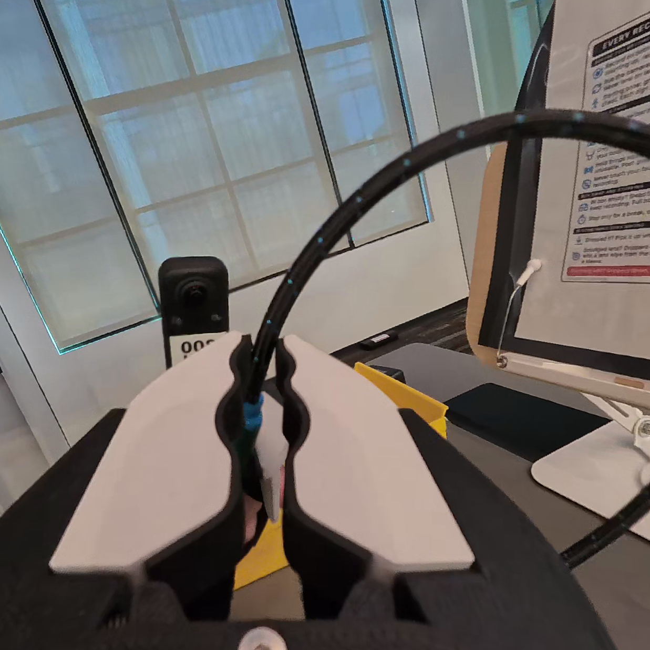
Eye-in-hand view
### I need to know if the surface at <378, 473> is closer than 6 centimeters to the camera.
No.

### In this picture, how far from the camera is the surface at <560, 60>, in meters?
0.395 meters.

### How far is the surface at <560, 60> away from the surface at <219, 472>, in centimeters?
44.8 centimeters.

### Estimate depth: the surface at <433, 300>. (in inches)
146.1 inches.

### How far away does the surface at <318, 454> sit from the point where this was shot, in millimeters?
82 millimeters.

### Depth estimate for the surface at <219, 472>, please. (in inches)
3.0 inches.

